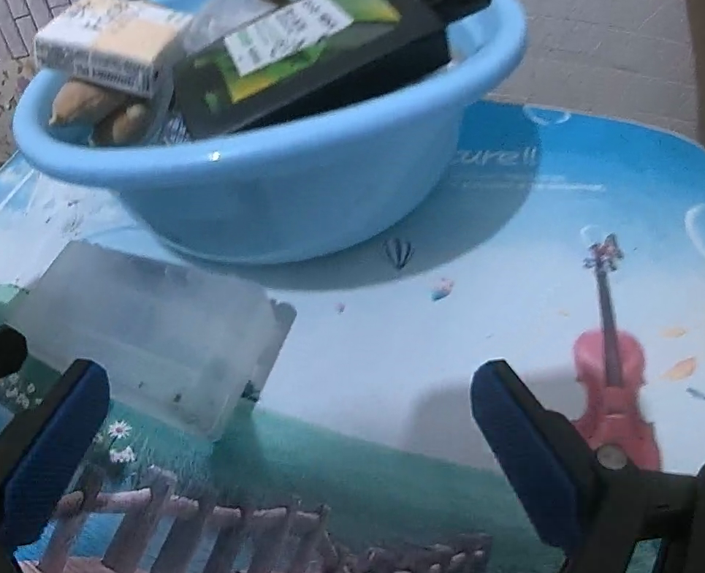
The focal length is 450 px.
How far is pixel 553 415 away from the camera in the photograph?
9.0 cm

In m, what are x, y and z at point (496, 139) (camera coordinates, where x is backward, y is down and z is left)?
(-0.258, -0.087, -0.091)

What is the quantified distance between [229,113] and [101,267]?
0.339ft

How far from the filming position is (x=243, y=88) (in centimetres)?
12.6

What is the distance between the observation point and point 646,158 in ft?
0.781

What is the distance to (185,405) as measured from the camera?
14.1cm

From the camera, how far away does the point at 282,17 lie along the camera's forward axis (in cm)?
14.2

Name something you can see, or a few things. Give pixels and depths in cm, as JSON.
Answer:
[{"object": "dark bottle", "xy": [316, 53], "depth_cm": 12.6}, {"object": "tabletop", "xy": [514, 267], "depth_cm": 19.9}, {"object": "blue basin", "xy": [295, 194], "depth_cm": 15.1}]

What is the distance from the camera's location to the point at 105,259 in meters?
0.180

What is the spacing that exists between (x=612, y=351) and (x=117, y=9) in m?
0.262

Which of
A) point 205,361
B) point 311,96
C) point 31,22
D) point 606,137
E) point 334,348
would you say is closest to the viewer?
point 311,96

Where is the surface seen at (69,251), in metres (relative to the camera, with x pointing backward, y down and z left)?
(-0.186, -0.014, 0.136)

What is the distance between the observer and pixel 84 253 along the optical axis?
184mm

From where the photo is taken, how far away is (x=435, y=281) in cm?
19.8

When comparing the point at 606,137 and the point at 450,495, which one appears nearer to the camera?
the point at 450,495

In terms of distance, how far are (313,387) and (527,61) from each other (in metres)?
0.699

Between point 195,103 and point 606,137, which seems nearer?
point 195,103

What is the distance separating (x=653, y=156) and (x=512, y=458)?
250 mm
